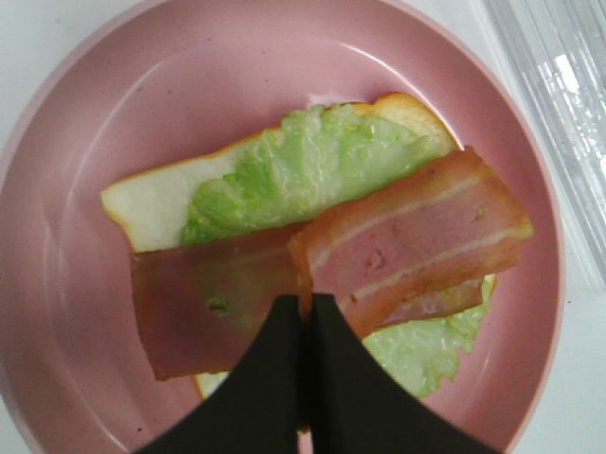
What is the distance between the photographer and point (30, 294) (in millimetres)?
150

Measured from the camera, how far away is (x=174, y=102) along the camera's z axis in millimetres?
176

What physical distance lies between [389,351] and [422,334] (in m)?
0.015

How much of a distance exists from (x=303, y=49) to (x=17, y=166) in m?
0.112

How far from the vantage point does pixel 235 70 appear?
184 mm

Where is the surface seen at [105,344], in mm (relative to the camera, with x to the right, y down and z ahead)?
(-69, 49, 166)

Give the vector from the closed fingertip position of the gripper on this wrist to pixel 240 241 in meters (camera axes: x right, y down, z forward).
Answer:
(-0.020, -0.020, 0.036)

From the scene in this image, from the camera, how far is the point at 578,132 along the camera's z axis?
0.238m

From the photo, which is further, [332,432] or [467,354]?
[467,354]

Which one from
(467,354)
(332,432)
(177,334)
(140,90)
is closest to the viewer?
(332,432)

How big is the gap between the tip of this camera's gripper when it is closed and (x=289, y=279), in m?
0.035

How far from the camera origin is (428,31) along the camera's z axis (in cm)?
18.2

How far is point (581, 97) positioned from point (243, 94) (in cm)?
17.5

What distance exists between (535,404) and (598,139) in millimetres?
139

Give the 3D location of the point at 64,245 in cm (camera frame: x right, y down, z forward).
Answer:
(-8.1, 1.4, 16.2)

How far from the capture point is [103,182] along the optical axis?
168 millimetres

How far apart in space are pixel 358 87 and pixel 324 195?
0.185 feet

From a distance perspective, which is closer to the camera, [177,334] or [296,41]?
[177,334]

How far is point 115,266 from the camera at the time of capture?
169 mm

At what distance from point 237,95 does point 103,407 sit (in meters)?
0.124

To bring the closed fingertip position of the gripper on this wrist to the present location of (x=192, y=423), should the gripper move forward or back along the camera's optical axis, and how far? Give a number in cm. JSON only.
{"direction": "back", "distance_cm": 5.4}

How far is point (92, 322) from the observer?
164 mm

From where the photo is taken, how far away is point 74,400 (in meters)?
0.158

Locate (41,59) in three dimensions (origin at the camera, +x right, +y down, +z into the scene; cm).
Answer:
(-9.4, -5.3, 17.1)

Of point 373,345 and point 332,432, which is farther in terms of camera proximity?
point 373,345

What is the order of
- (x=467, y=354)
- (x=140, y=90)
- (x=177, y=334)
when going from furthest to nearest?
(x=467, y=354) > (x=140, y=90) > (x=177, y=334)

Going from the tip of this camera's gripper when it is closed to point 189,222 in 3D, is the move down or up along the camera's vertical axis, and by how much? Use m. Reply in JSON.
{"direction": "up", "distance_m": 0.026}
